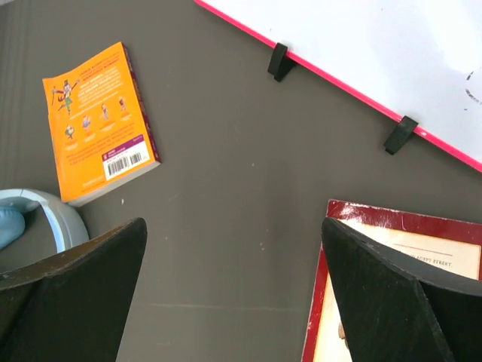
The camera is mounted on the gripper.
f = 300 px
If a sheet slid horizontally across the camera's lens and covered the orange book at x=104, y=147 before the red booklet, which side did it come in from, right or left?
Left.

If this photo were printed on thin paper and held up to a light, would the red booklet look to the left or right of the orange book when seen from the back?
Left.

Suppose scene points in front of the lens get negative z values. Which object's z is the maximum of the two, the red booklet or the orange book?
The red booklet.

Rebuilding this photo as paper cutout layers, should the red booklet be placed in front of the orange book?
Yes.

